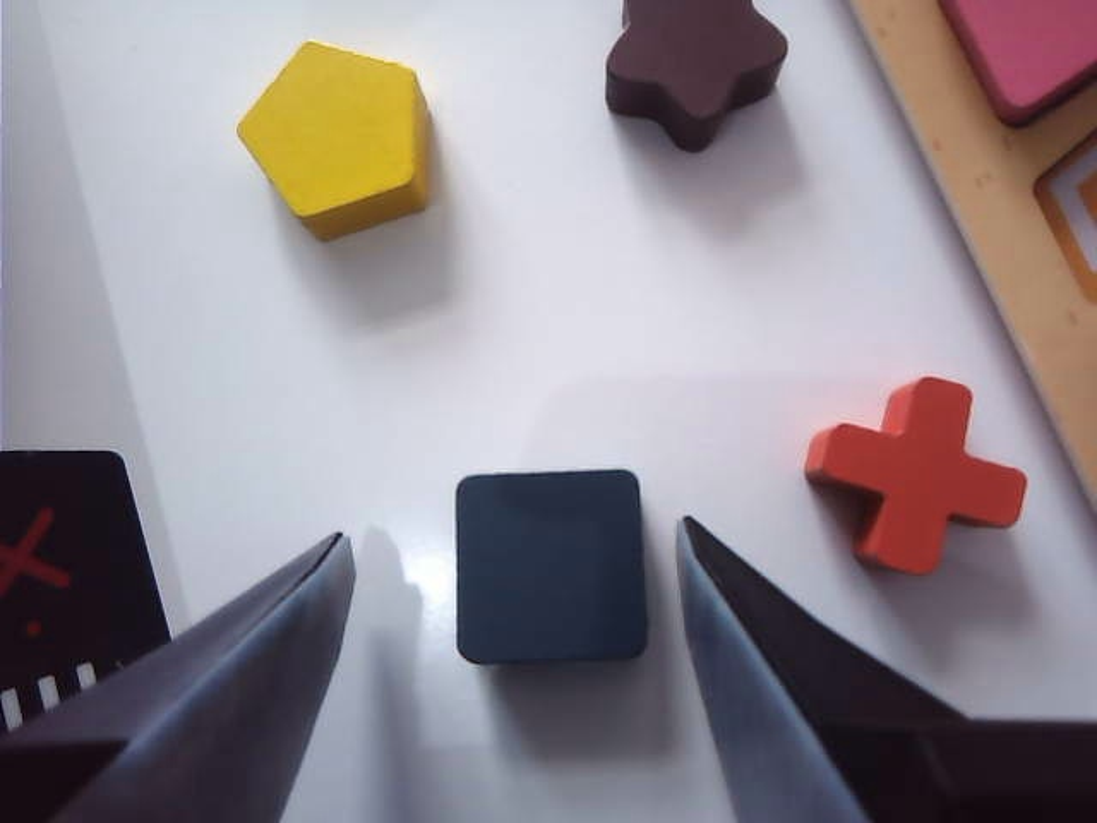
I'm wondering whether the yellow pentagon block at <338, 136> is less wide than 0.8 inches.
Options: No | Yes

No

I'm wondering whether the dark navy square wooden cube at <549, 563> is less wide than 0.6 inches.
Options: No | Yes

No

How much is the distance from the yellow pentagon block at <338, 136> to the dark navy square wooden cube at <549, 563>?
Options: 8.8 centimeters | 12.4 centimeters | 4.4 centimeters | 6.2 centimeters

8.8 centimeters

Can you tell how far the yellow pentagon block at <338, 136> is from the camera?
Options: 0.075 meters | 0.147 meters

0.147 meters

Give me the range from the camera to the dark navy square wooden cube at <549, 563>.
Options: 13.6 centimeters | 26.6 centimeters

13.6 centimeters

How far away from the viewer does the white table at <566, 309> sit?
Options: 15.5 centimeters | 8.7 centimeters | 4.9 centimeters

15.5 centimeters

